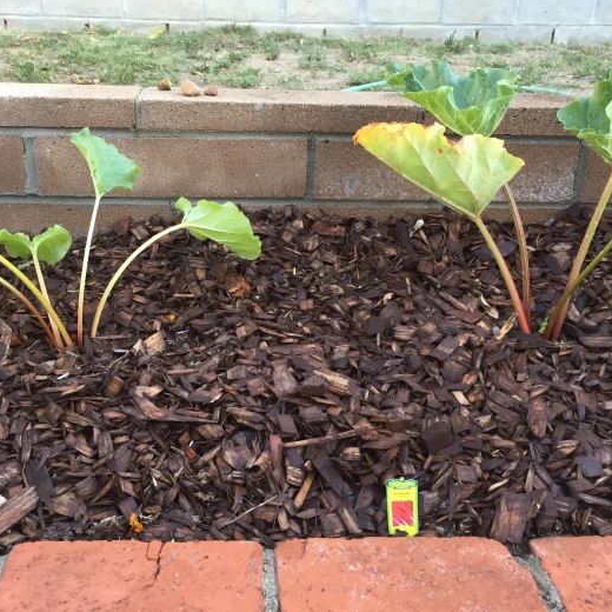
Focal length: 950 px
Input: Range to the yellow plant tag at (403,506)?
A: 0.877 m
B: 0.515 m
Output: A
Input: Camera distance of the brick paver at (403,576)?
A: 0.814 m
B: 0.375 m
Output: A
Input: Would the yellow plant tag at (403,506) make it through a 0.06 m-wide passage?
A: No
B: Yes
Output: B
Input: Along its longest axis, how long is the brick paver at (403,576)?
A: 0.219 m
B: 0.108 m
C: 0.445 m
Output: A
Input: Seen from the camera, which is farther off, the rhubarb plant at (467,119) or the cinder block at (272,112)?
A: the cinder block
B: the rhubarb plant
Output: A
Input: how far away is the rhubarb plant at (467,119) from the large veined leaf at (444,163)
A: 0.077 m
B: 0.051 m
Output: A
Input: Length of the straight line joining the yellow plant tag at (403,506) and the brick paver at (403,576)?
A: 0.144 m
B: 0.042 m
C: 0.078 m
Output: C
